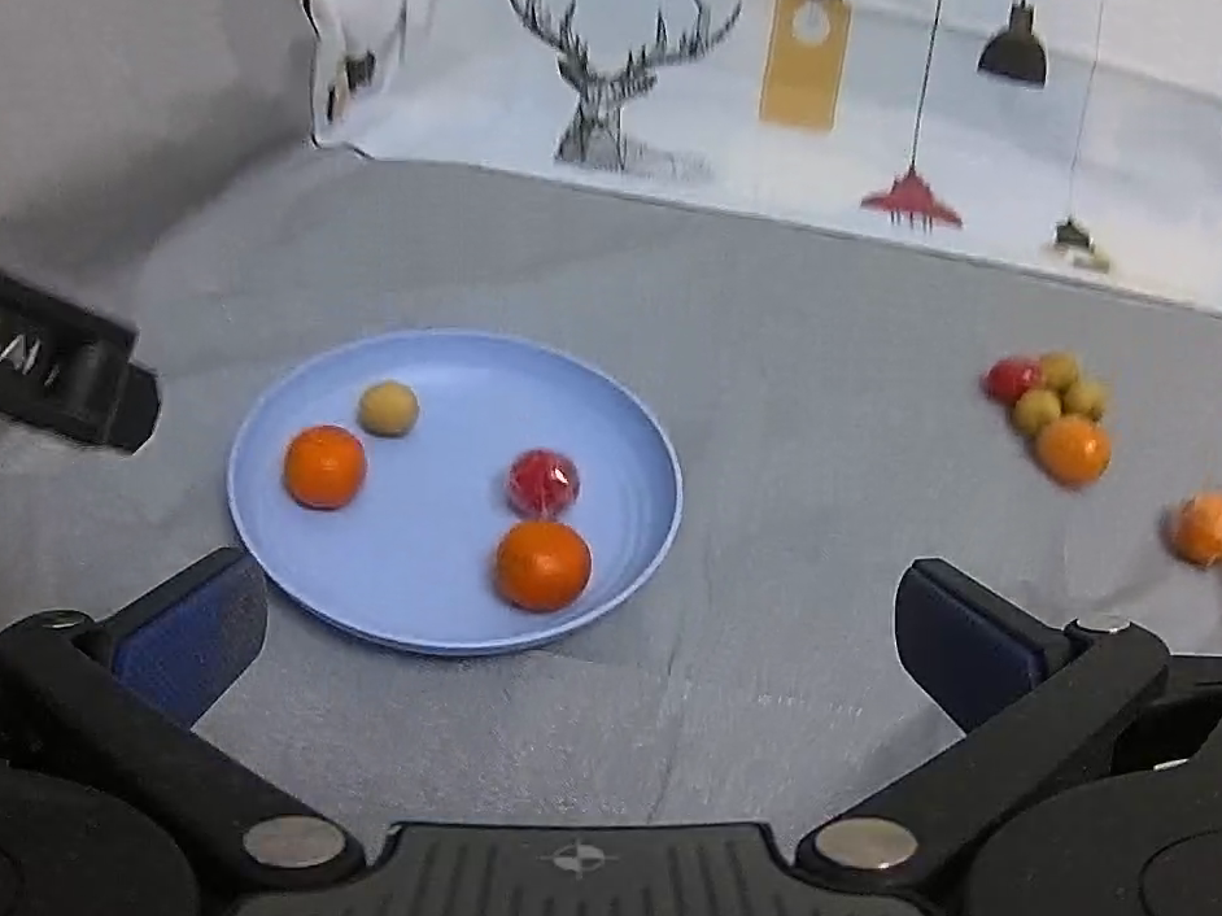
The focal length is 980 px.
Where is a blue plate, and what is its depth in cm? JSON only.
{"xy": [348, 607], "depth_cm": 37.3}
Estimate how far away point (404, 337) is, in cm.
48.6
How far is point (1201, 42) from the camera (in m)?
0.65
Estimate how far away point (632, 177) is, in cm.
72.2
